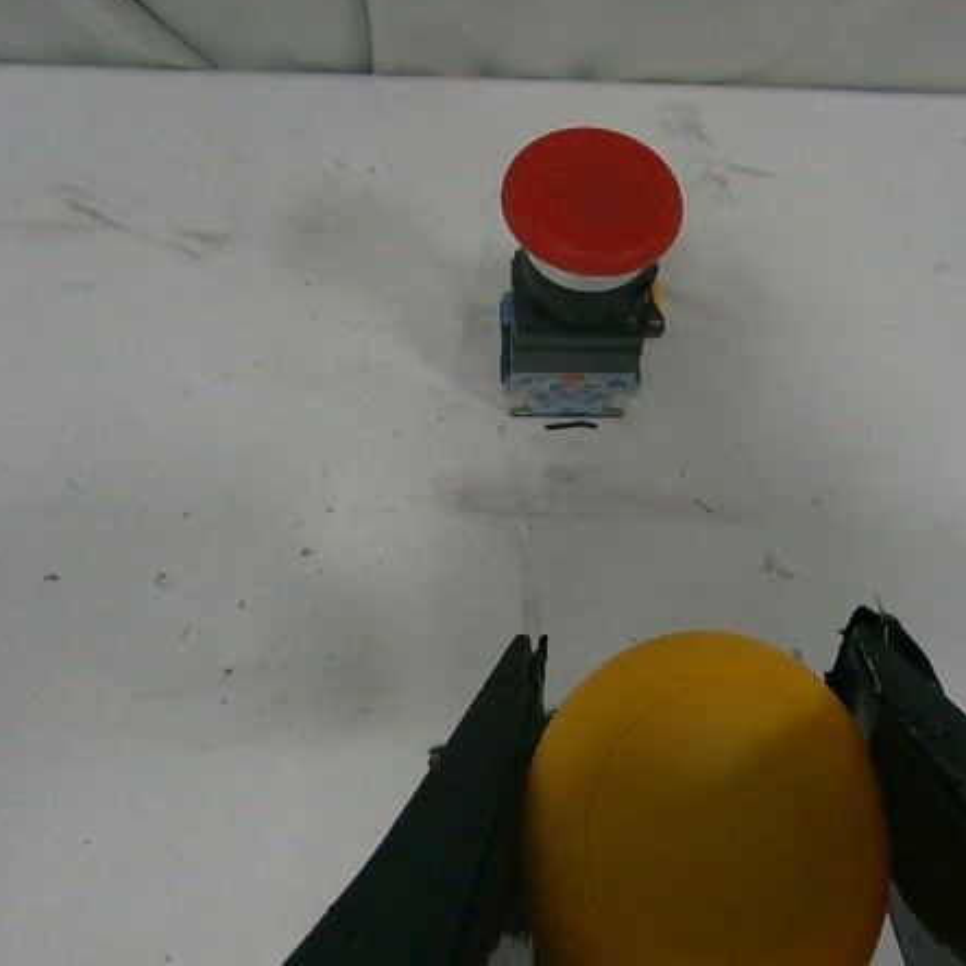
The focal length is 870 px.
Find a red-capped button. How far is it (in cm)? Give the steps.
Location: (592, 201)
Endpoints: (502, 202), (681, 202)
Apparent span = 681 - 502 = 179 px
Actual span: about 3.7 cm
Depth = focal length * actual span / apparent span = 870 * 3.7 / 179 = 18.0 cm
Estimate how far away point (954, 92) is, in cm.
31.4
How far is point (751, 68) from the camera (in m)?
0.296
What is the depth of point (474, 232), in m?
0.266
